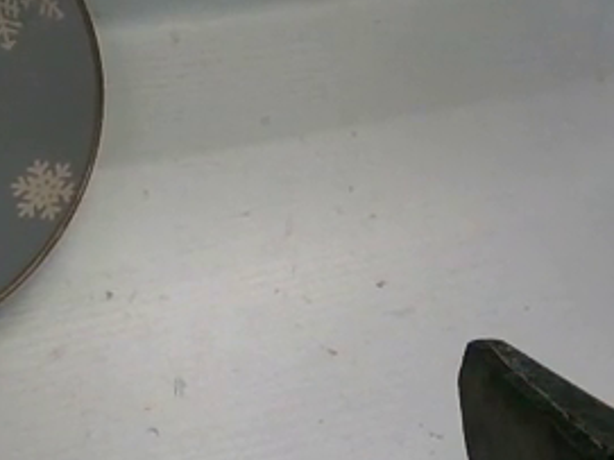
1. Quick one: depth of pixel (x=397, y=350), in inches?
Maybe 15.0 in.
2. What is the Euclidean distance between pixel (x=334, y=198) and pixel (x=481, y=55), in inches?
It comes to 4.4 in.
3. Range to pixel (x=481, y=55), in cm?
43.8 cm.
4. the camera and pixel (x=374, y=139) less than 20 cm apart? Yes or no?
No
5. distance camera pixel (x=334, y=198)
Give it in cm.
Depth: 39.0 cm.
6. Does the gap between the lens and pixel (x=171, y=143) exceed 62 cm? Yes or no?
No
